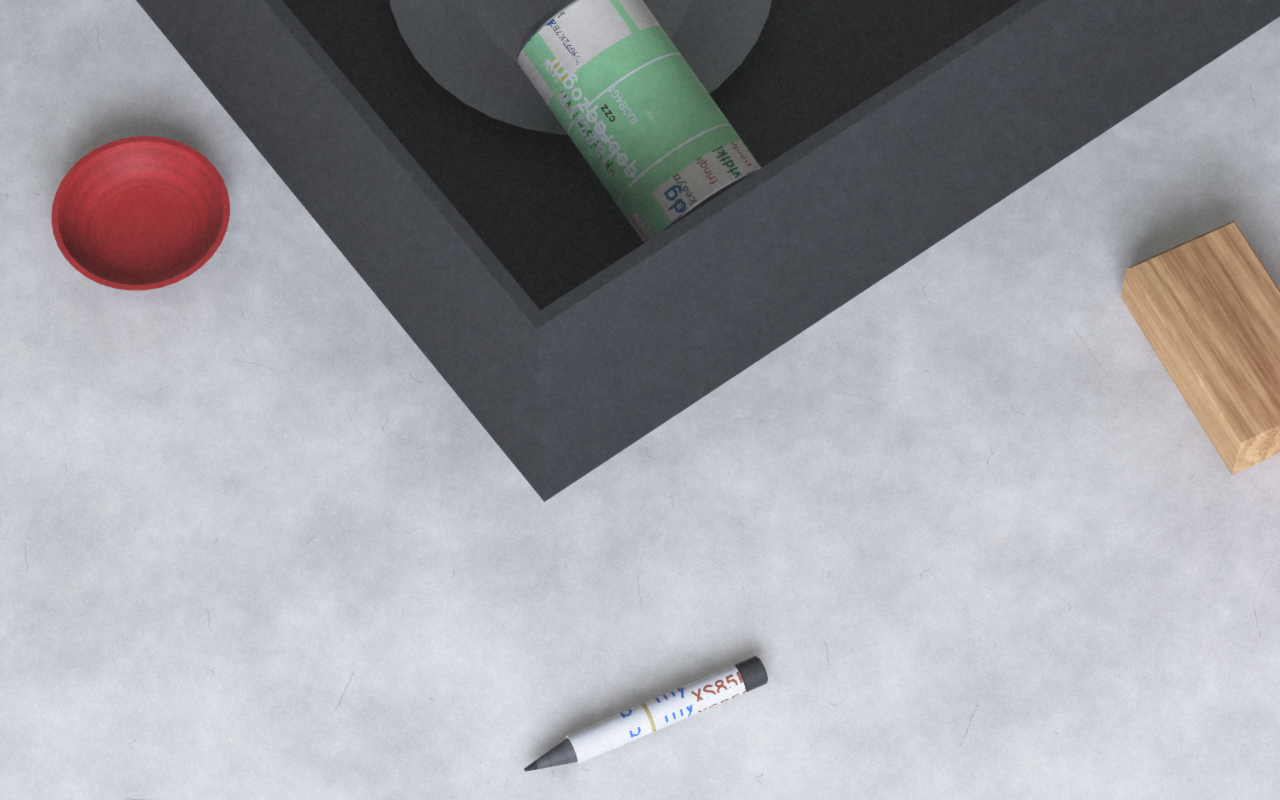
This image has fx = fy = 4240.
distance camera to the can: 1.99 m
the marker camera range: 1.92 m
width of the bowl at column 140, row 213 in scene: 0.08 m
